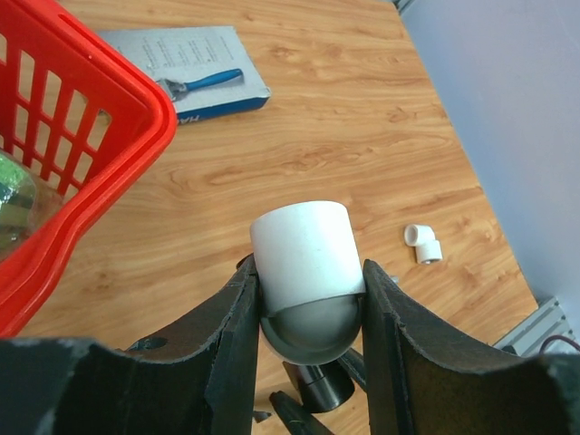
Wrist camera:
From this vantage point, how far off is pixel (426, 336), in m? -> I'd estimate 0.077 m.
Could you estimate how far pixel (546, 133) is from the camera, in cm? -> Maybe 70.0 cm.
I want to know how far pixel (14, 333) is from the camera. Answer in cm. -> Approximately 14.8 cm.
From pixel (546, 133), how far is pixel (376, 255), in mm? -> I get 436 mm.
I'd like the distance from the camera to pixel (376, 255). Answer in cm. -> Close to 56.3 cm.
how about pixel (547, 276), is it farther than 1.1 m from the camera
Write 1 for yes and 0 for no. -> 0
